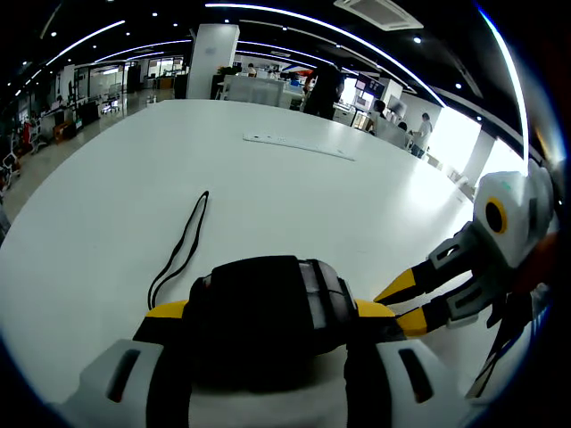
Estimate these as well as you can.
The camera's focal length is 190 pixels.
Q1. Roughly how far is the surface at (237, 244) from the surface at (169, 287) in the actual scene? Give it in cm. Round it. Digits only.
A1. 8

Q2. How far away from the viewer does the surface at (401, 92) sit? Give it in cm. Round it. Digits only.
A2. 434

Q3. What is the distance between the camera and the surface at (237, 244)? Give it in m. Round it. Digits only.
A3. 0.18

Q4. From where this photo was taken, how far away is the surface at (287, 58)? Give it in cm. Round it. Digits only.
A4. 460

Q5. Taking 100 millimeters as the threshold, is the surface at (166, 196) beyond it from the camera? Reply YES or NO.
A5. YES

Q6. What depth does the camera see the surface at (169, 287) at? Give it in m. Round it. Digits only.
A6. 0.13

